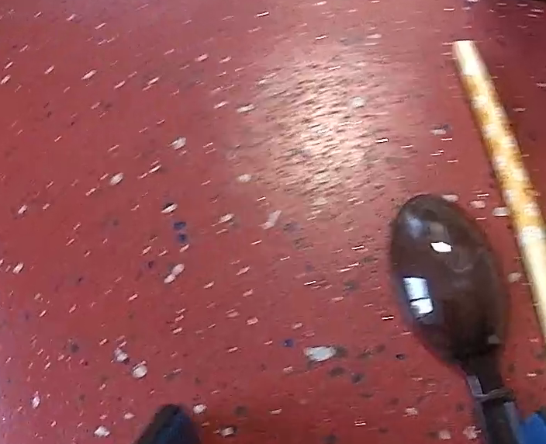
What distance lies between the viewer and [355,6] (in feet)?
0.576

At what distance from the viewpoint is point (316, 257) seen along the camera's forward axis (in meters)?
0.129

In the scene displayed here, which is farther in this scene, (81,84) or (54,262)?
(81,84)

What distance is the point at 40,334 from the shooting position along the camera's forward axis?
0.129 metres

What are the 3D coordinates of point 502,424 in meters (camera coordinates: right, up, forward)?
(0.054, -0.049, 0.098)

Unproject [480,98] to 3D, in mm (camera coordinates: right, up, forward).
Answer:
(65, 41, 140)

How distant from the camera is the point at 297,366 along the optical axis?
11.6 centimetres

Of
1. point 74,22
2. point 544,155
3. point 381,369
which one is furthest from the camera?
point 74,22

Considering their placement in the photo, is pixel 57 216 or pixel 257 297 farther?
pixel 57 216

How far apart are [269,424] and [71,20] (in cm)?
19.4

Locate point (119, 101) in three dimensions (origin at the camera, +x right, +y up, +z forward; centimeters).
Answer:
(-5.7, 4.4, 16.6)

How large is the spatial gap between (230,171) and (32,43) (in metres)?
0.134

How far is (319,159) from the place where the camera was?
0.143 metres

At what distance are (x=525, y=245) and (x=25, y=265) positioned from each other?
152mm

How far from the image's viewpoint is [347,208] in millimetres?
134

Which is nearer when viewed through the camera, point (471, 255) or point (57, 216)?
point (471, 255)

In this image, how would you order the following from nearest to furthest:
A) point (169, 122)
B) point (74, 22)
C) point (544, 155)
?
point (544, 155), point (169, 122), point (74, 22)

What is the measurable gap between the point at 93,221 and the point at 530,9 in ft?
0.619

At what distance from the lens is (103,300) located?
13.1 centimetres

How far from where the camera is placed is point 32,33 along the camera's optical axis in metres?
0.199

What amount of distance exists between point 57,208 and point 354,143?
3.86 inches

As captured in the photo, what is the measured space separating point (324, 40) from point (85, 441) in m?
0.152

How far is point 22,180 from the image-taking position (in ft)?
0.514
